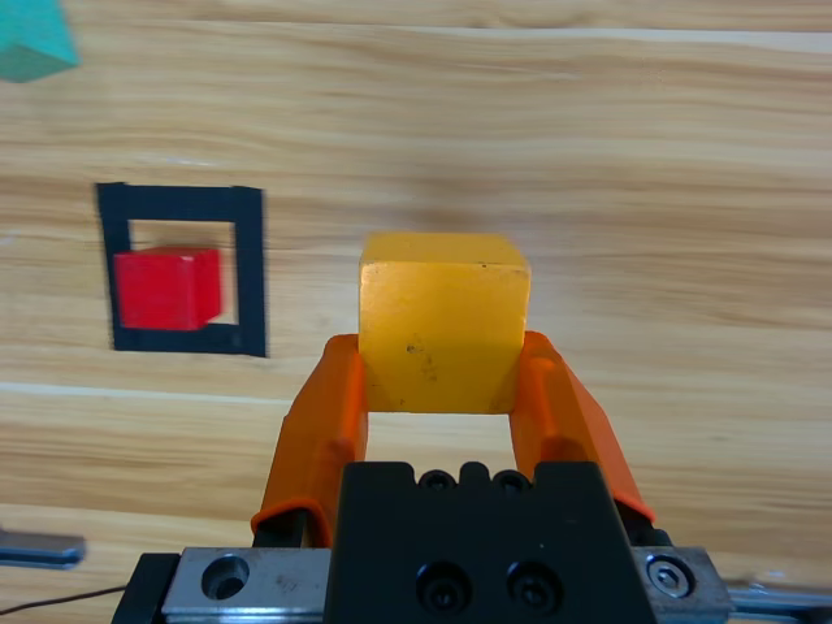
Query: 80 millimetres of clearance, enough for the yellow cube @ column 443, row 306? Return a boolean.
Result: true
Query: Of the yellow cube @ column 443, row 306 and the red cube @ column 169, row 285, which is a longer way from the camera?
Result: The red cube is the more distant one.
